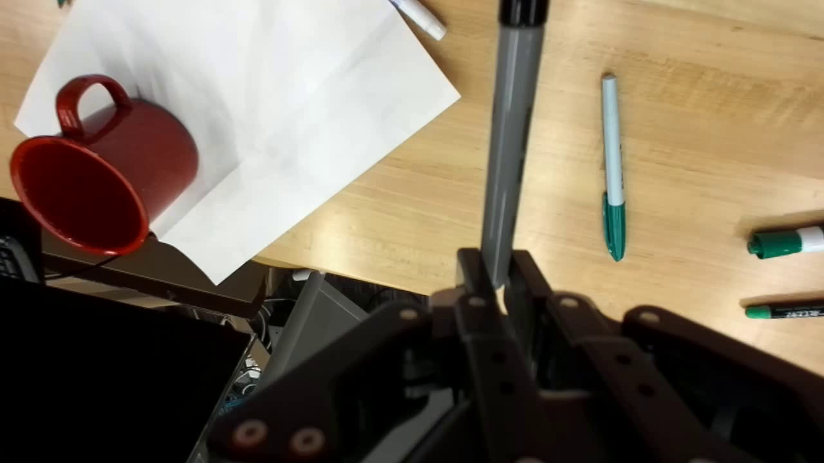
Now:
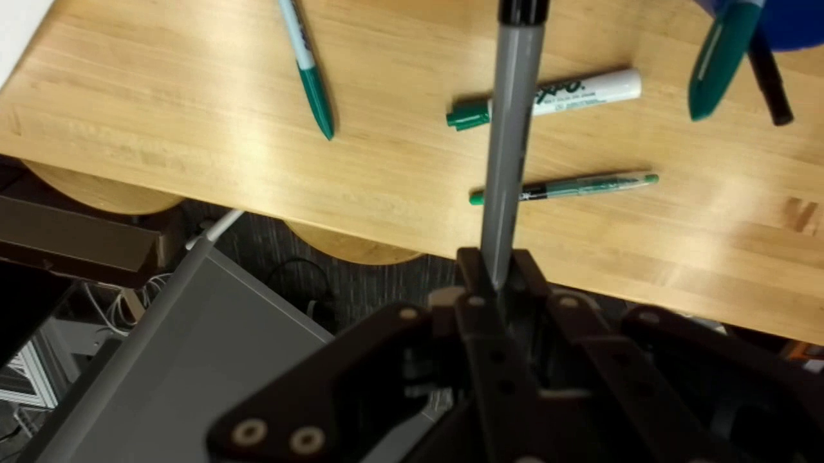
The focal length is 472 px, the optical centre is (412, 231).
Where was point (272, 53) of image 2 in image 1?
[578, 188]
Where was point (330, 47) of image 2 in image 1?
[638, 183]
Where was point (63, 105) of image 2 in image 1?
[359, 226]
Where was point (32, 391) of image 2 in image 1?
hidden
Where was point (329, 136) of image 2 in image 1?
[618, 258]
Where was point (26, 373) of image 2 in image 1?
hidden
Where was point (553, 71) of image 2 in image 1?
out of view
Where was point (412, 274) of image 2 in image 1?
hidden
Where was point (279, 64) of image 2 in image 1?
[581, 197]
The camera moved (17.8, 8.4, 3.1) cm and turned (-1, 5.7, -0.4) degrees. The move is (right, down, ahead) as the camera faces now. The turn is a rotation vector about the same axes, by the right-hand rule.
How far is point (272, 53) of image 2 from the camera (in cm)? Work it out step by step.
Same point in image 1: (578, 188)
Lens distortion: small
Corrected for the turn = (578, 188) rotated by (1, -5.7, 0.4) degrees = (527, 182)
Disparity in x = 527 - 272 = 255 px
Pixels from centre = 527 - 412 = 115 px
Depth = (focal length · move right - pixels from centre · move ahead) / disparity = (472 · 17.8 - 115 · 3.1) / 255 = (8401.6 - 356.5) / 255 = 8045.1 / 255 = 31.5 cm
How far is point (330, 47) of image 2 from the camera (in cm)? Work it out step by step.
Same point in image 1: (638, 183)
Lens distortion: small
Corrected for the turn = (638, 183) rotated by (1, -5.7, 0.4) degrees = (583, 178)
Disparity in x = 583 - 330 = 253 px
Pixels from centre = 583 - 412 = 171 px
Depth = (focal length · move right - pixels from centre · move ahead) / disparity = (472 · 17.8 - 171 · 3.1) / 253 = (8401.6 - 530.1) / 253 = 7871.5 / 253 = 31.1 cm
